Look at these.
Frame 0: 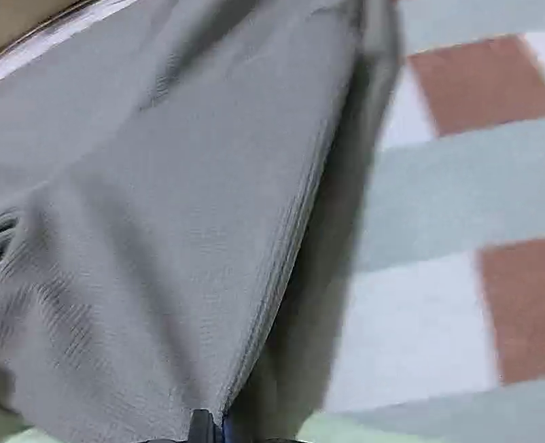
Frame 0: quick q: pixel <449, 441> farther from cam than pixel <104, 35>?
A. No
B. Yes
A

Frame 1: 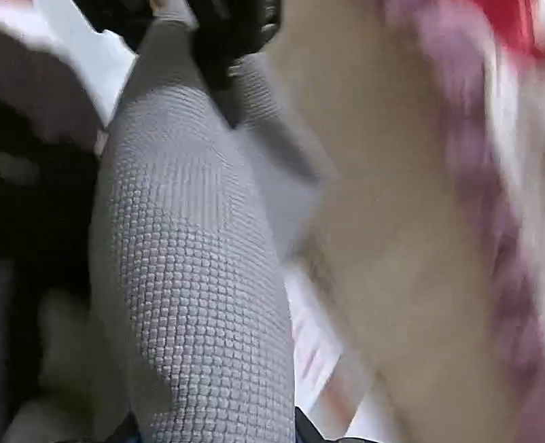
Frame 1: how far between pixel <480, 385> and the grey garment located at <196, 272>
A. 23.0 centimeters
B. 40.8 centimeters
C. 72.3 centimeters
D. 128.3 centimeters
B

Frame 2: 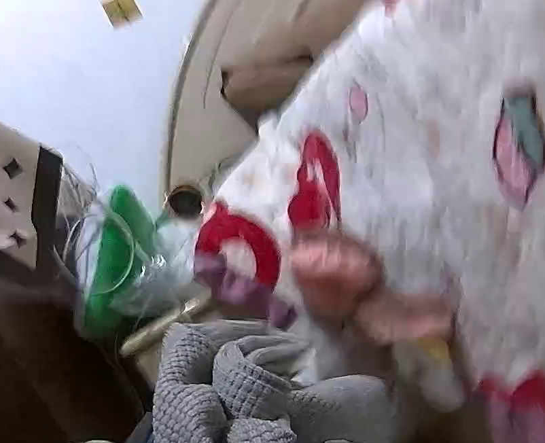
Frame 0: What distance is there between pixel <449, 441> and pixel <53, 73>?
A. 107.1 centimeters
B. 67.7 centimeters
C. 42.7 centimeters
C

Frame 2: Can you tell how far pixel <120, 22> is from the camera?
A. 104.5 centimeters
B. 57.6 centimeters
A

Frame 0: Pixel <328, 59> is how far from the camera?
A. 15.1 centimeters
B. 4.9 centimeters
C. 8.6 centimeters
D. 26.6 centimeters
D

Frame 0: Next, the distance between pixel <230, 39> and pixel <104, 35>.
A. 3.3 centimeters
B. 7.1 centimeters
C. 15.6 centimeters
C

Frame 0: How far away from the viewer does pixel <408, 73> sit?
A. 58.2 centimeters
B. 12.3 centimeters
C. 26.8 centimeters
C

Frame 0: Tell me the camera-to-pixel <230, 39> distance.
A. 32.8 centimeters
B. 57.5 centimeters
A

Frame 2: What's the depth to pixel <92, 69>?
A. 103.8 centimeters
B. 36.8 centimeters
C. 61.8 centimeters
A

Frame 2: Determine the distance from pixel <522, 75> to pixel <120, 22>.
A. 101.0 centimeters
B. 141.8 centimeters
A

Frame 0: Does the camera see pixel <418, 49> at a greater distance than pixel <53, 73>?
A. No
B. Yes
A

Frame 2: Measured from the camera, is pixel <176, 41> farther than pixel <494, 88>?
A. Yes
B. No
A

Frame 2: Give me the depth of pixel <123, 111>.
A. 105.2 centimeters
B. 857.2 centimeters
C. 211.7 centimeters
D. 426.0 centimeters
A

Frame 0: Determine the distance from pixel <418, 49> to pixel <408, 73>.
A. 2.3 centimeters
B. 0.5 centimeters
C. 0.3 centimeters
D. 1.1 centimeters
A

